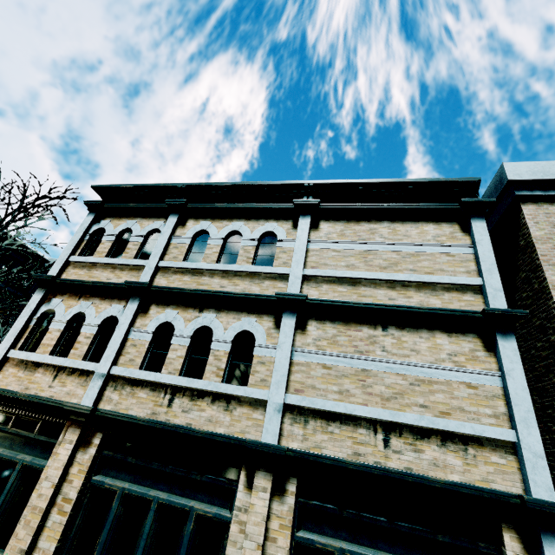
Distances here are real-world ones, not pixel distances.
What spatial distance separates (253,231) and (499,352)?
5.91m

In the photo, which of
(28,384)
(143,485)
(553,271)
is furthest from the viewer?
(28,384)

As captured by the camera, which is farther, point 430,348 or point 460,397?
point 430,348

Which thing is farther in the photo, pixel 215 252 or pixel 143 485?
pixel 215 252

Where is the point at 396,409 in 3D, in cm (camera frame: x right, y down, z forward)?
(209, 232, 488)

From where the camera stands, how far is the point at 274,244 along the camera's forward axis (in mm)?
7438

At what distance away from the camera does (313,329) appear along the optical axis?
19.3 ft

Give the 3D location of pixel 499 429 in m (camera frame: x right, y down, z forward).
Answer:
(3.53, 2.43, 4.43)

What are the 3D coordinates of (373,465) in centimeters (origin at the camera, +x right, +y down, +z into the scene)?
(151, 295, 436)

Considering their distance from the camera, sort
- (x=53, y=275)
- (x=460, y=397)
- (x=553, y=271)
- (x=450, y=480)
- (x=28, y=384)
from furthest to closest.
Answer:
(x=53, y=275), (x=28, y=384), (x=553, y=271), (x=460, y=397), (x=450, y=480)

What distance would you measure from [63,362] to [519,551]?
8822mm

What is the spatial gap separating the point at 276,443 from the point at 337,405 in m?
1.26

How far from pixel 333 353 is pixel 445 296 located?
8.66 ft

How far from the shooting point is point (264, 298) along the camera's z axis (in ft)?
20.5

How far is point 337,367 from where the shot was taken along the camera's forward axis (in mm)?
5402

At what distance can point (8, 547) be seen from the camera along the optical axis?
480 centimetres

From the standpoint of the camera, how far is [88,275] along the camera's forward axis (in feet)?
25.5

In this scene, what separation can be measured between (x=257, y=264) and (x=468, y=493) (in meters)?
5.77

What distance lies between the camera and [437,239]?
6.48 meters

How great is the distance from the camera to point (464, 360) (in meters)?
5.09

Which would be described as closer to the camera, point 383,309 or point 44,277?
point 383,309

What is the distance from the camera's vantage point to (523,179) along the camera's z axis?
6.68 metres

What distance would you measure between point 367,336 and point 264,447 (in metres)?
2.79
